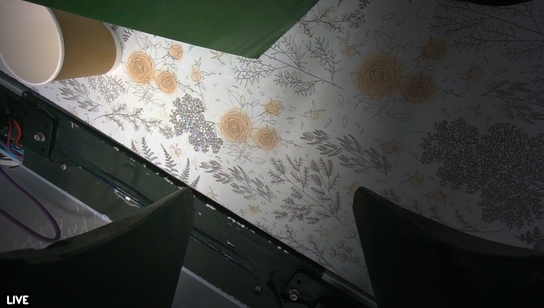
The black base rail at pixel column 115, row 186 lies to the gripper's left.
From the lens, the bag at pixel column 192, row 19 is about 15.1 cm away.
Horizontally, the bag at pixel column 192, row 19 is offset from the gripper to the left.
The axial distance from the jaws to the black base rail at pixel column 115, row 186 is 15.1 cm.
